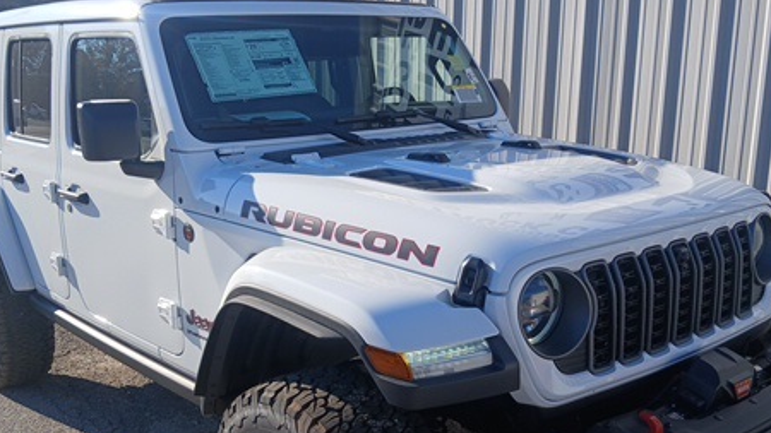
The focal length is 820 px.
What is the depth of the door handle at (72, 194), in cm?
338.6
